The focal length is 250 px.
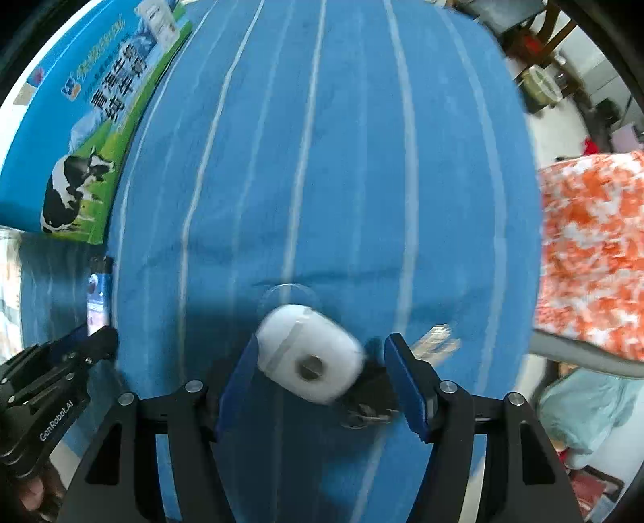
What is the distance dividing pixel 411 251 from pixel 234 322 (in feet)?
0.372

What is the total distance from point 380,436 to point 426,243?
0.424 feet

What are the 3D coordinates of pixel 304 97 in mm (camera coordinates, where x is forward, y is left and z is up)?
(138, 12, 119)

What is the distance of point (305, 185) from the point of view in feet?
0.456

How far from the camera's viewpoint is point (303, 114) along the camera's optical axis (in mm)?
138

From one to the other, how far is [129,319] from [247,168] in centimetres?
13.6

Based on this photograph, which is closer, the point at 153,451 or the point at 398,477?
the point at 153,451

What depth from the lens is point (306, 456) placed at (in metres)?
0.141

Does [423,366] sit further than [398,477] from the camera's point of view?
No

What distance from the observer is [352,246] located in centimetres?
14.0

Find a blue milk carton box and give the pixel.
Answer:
(81, 121)

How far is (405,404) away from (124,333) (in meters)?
0.190

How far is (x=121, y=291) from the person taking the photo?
0.139m

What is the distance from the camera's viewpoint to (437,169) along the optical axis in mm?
140

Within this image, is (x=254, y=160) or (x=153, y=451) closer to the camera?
(x=153, y=451)

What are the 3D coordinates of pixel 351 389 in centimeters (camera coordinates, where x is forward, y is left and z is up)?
(12.3, -1.6, -6.2)

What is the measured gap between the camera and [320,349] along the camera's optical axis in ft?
0.370

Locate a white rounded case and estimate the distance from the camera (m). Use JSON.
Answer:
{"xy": [308, 358], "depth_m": 0.113}

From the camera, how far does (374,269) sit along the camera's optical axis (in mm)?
141
